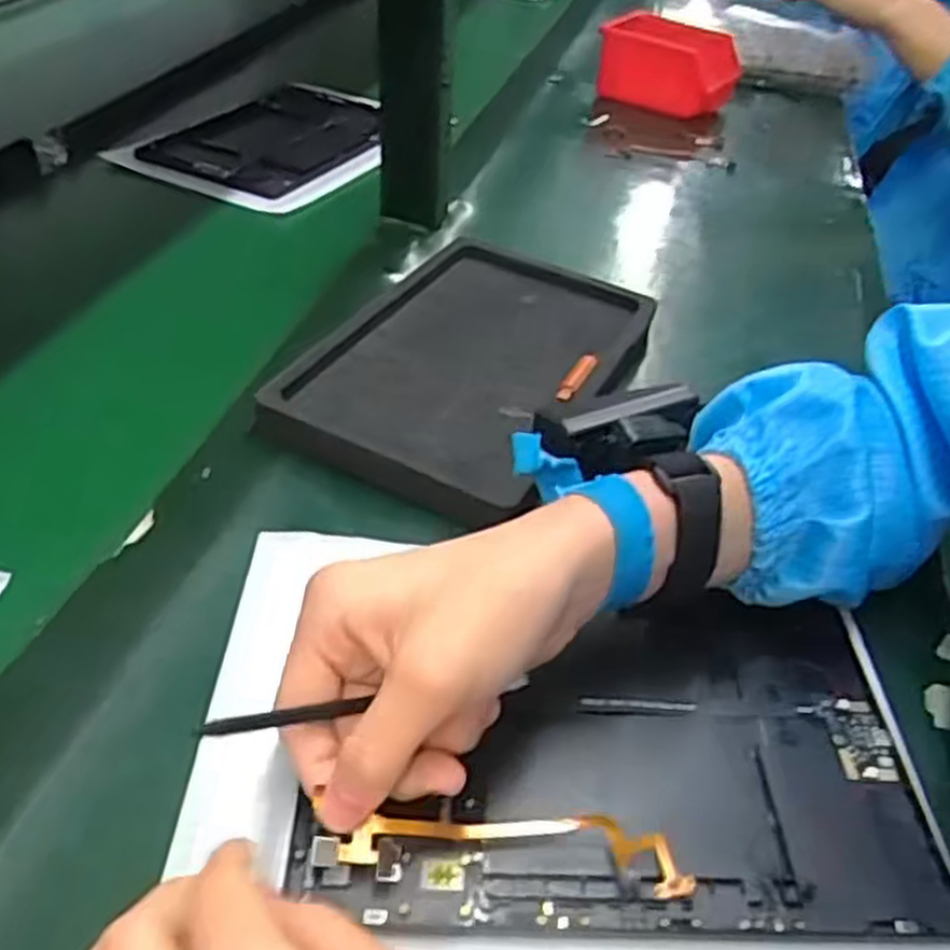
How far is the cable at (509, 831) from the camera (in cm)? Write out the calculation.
Edges: (340, 844), (696, 885)
True size ≈ 12.5 cm
Apparent size = √((696 − 340)² + (885 − 844)²) = 358 px
Focal length ≈ 860 px
Depth = focal length × true size / apparent size = 860 × 12.5 / 358 = 30.0 cm
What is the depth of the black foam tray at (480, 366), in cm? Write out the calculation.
Edges: (267, 383), (534, 503)
True size ≈ 17.9 cm
Apparent size = √((534 − 267)² + (503 − 383)²) = 293 px
Depth = focal length × true size / apparent size = 860 × 17.9 / 293 = 52.5 cm
